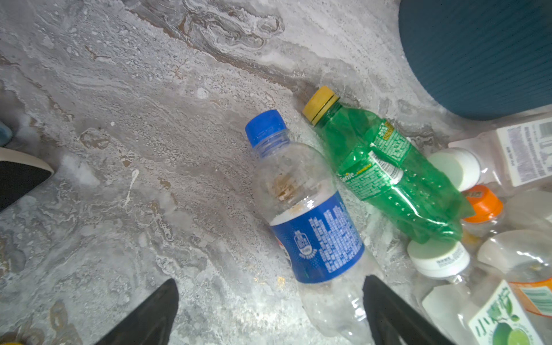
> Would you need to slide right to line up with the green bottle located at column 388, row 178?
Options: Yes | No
Yes
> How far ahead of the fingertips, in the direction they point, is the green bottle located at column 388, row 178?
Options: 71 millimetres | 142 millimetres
71 millimetres
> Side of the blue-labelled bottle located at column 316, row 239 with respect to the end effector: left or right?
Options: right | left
right
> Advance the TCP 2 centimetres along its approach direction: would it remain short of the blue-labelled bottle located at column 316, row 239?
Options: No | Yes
Yes
